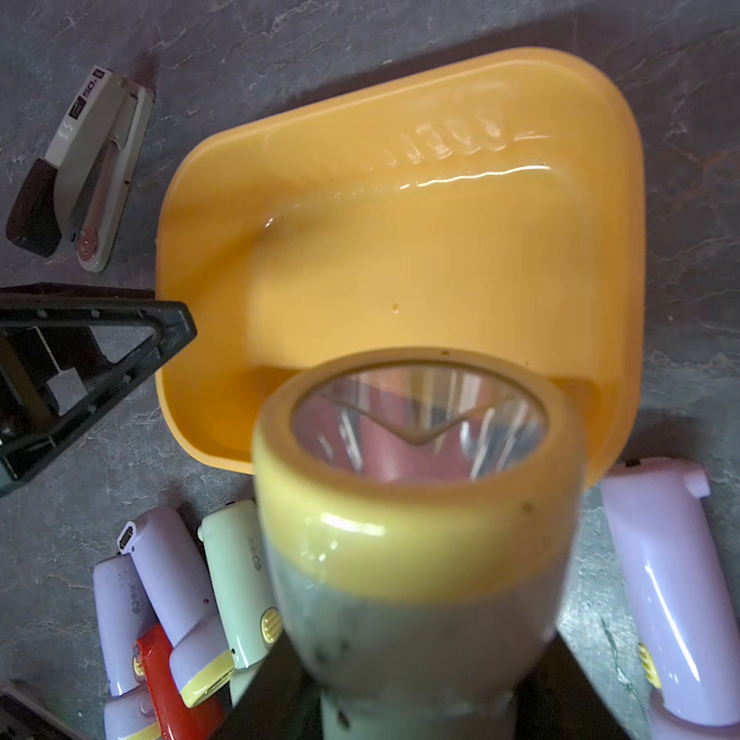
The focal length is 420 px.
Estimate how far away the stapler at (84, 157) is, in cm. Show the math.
Physical span ≈ 13.9 cm
Edge pixels: (54, 252), (112, 72)
Apparent span = sqrt((112 - 54)^2 + (252 - 72)^2) = 189 px
Distance from the camera = focal length * physical span / apparent span = 420 * 13.9 / 189 = 30.9 cm
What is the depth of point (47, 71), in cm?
40.9
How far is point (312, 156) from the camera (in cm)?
22.6
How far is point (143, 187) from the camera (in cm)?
34.6
